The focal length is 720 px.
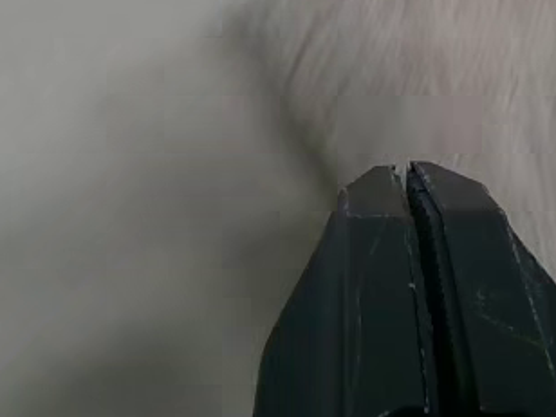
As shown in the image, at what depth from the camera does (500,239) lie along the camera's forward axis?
7.3cm

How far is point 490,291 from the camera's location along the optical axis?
6.7cm

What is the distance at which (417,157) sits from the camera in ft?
0.343

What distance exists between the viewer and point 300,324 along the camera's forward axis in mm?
68

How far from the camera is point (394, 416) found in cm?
6.0

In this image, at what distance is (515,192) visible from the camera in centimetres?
10.1

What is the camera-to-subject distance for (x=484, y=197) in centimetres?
8.0

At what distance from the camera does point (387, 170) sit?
0.298 ft

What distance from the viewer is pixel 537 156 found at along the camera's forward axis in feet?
0.336
